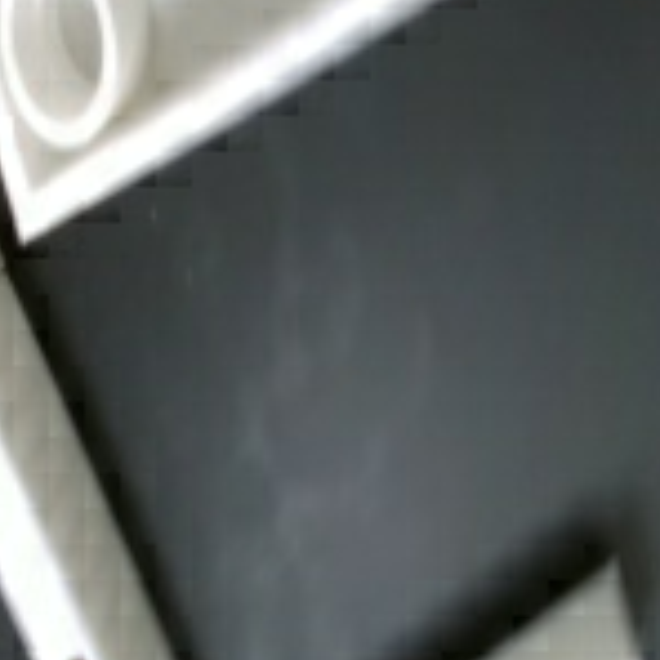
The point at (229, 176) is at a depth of 22 cm.
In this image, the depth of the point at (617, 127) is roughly 21 cm.
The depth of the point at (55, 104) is 20 cm.
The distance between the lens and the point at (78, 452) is 25 cm.
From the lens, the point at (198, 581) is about 26 cm away.
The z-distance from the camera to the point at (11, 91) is 20 cm.
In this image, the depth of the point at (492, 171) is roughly 21 cm.
